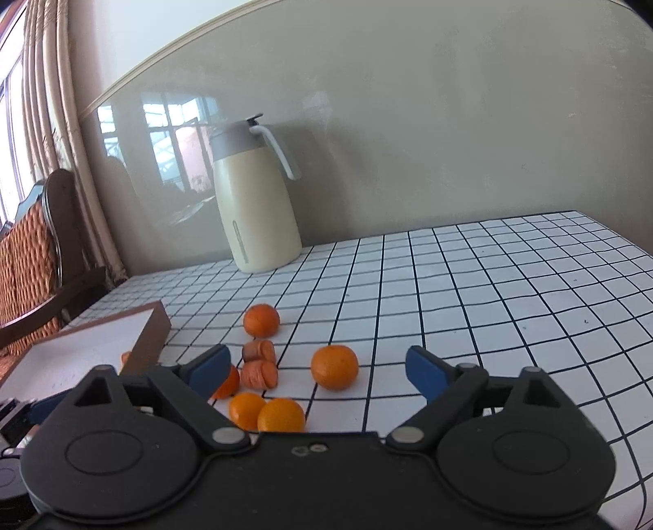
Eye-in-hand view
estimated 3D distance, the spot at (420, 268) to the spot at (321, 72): 415 millimeters
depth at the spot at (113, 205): 734 millimeters
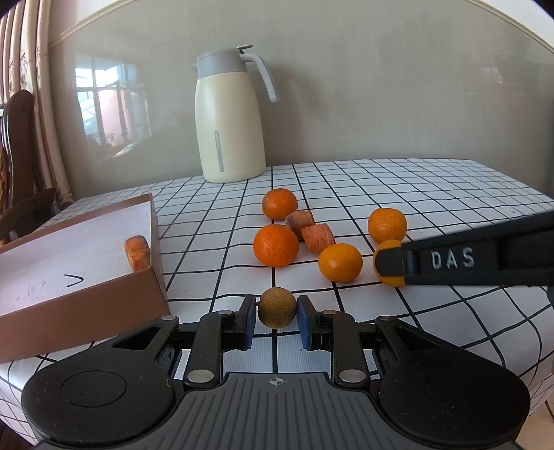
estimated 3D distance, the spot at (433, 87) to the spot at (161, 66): 697 millimeters
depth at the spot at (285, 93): 530 millimeters
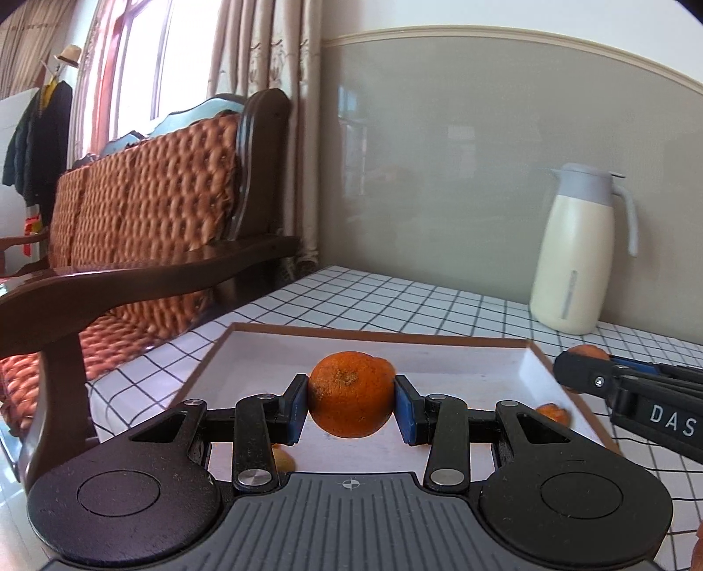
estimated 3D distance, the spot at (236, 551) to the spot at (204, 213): 682 millimeters
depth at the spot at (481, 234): 602 millimeters
